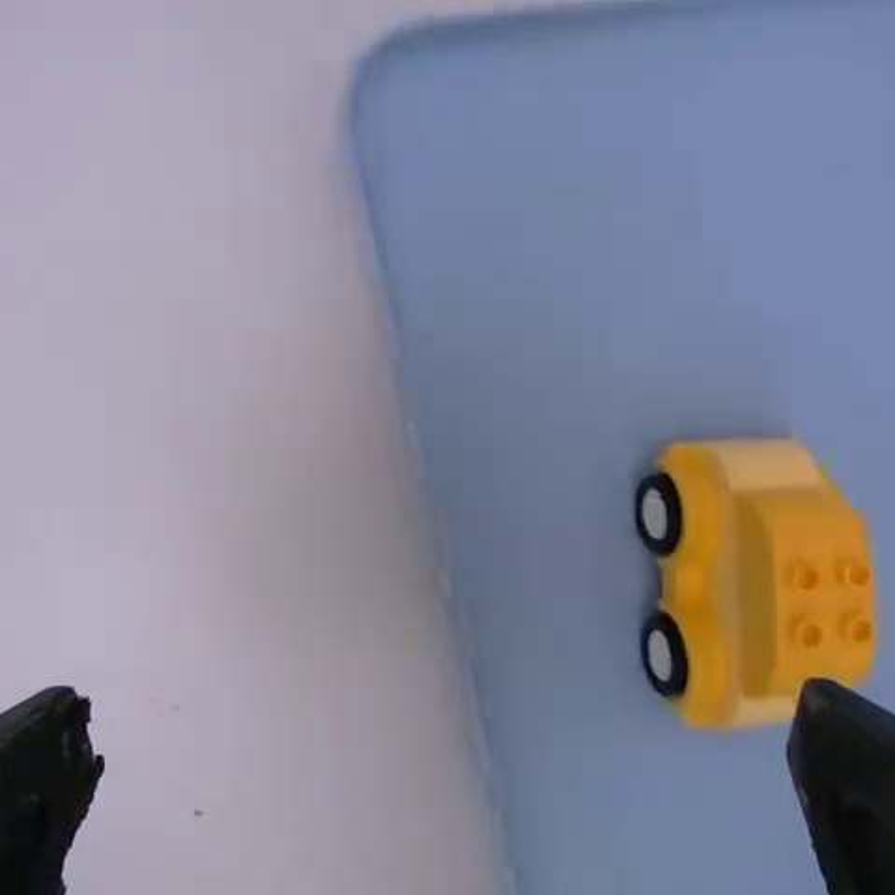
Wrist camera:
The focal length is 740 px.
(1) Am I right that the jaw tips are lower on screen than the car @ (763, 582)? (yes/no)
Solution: yes
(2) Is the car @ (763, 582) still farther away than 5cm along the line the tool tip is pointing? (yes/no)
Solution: yes
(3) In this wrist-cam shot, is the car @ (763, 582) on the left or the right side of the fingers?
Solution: right
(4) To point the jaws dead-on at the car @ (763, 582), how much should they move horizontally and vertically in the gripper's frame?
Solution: 9.5cm right, then 5.4cm down
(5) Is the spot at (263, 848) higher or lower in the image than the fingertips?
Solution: lower
